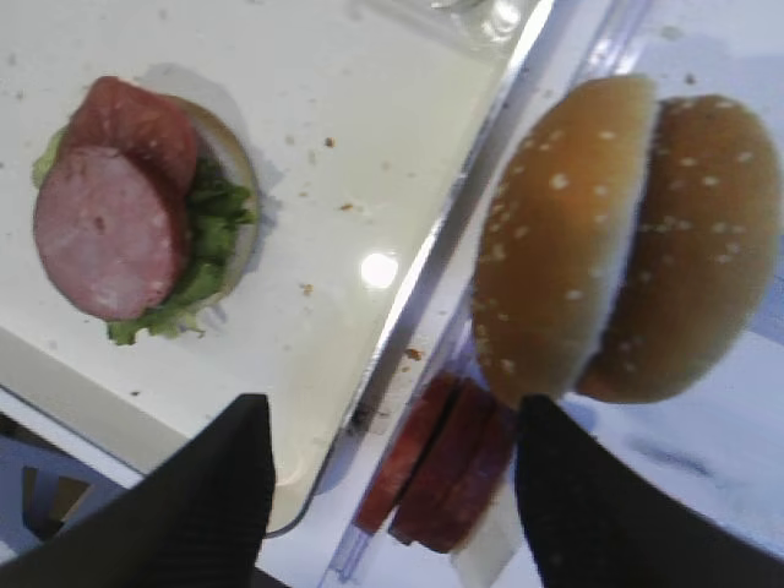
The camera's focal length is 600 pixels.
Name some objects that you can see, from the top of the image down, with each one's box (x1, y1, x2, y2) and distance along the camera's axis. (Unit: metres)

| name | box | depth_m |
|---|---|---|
| white tray | [0, 0, 523, 530] | 0.235 |
| clear plastic container | [333, 0, 784, 581] | 0.226 |
| red sausage piece | [60, 76, 198, 197] | 0.227 |
| green lettuce leaf | [32, 129, 256, 345] | 0.236 |
| red sausage piece | [33, 147, 187, 321] | 0.222 |
| red sausage piece | [355, 372, 456, 534] | 0.196 |
| red sausage piece | [418, 403, 516, 552] | 0.195 |

